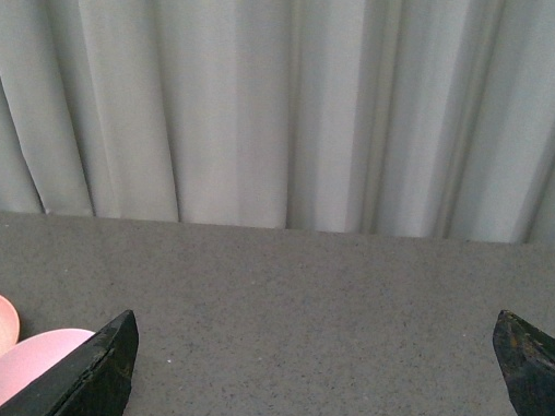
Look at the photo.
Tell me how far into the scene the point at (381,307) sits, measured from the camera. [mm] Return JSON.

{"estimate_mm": 529}

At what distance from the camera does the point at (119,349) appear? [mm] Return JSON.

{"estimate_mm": 87}

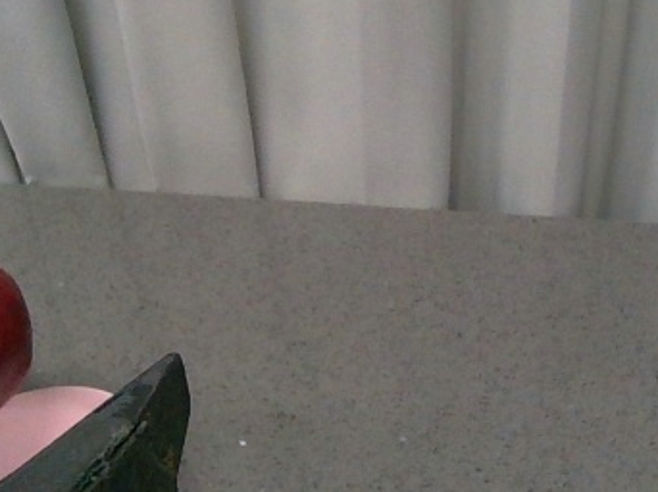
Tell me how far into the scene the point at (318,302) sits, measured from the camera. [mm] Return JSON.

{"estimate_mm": 582}

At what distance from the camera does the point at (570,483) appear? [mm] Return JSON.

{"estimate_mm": 431}

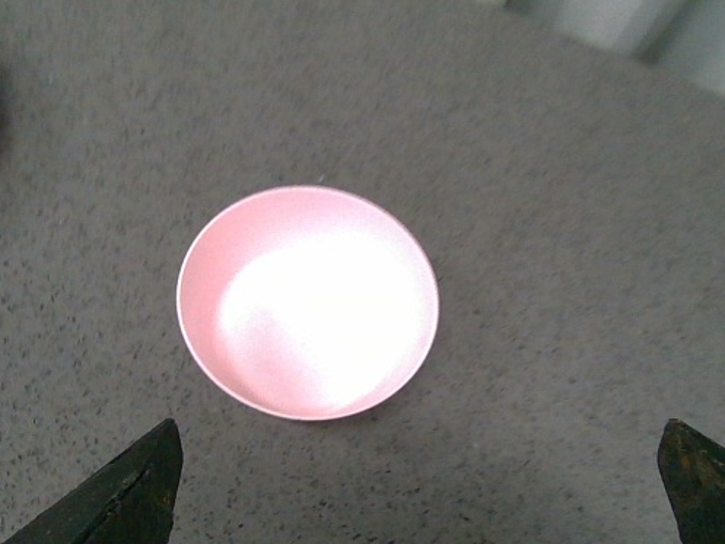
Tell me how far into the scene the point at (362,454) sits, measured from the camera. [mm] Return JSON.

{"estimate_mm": 281}

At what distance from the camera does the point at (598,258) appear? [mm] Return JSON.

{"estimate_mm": 364}

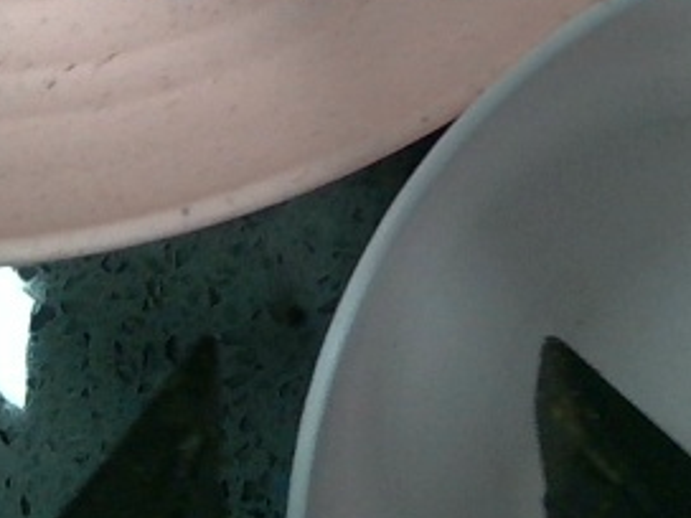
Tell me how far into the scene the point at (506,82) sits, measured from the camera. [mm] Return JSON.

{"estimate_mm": 85}

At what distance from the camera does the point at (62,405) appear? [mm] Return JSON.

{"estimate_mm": 132}

